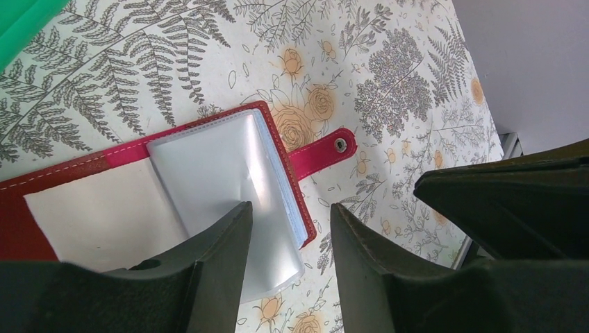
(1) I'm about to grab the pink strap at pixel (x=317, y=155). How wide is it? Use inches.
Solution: 0.8 in
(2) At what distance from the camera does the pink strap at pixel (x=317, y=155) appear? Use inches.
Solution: 8.4 in
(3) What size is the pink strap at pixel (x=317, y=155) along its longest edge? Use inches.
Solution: 1.9 in
